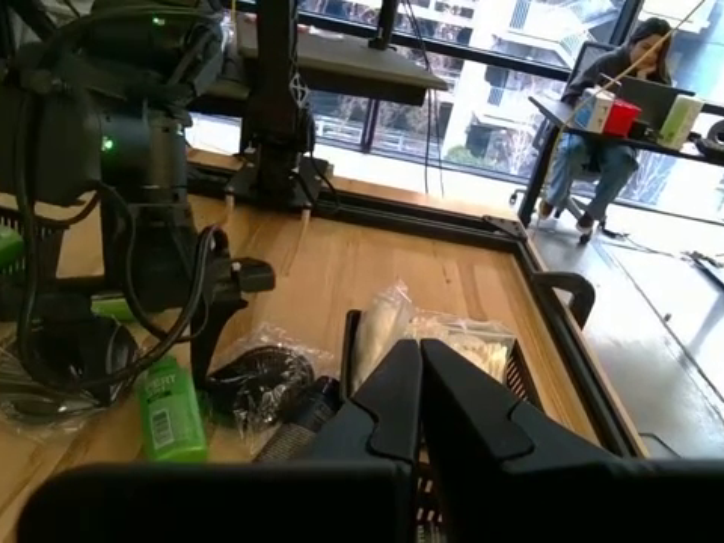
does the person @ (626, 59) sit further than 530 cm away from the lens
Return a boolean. false
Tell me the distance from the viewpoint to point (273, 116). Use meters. roughly 0.626 m
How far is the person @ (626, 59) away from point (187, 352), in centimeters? roughly 273.2 cm
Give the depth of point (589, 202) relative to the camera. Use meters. roughly 3.042 m
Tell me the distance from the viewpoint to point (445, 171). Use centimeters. roughly 359.9 cm
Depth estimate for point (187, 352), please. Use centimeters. roughly 42.5 cm
